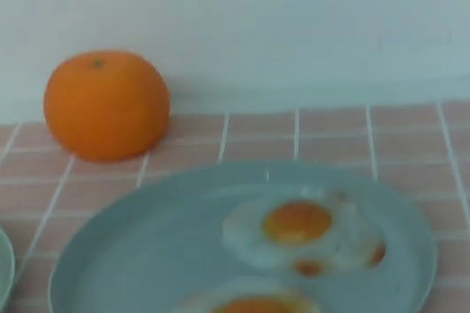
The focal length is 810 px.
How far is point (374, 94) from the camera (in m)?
0.554
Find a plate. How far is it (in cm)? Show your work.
Pixel: (146, 255)
Edge pixels: (49, 287), (433, 279)
Apparent size = sqrt((433 - 49)^2 + (287 - 279)^2) = 384 px
True size: about 18.2 cm
Distance = focal length * true size / apparent size = 810 * 18.2 / 384 = 38.4 cm
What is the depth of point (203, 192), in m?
0.464
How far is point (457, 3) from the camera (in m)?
0.516
